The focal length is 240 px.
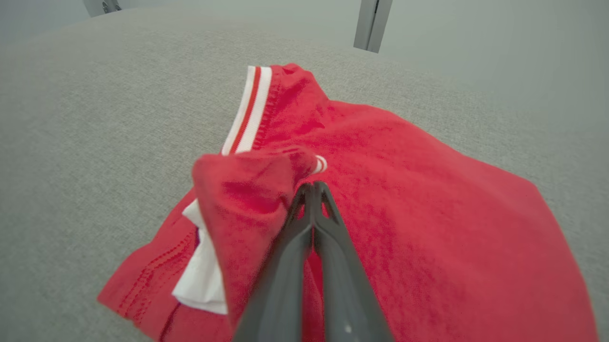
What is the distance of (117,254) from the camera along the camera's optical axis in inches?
5.24

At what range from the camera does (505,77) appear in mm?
549

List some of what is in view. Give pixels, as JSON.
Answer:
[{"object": "garment", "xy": [405, 189]}]

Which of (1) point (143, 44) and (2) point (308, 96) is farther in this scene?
(1) point (143, 44)

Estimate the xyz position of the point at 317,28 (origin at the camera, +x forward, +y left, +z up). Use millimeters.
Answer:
(665, -42, 410)

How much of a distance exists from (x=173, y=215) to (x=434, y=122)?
0.224 m

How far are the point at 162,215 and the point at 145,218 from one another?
0.42 inches

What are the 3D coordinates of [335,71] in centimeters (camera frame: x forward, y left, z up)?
(26.9, -3.7, 11.5)

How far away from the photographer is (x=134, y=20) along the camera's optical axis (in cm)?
36.5

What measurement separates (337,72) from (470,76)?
507 mm

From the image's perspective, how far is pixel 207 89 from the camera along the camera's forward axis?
0.231m

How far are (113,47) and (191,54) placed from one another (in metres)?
0.112

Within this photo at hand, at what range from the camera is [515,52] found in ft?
1.675

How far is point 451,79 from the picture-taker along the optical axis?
292 millimetres

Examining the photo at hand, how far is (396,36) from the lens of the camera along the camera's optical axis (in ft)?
1.958

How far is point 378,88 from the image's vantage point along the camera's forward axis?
249 mm

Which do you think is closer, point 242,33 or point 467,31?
point 242,33

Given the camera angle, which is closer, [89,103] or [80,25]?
[89,103]
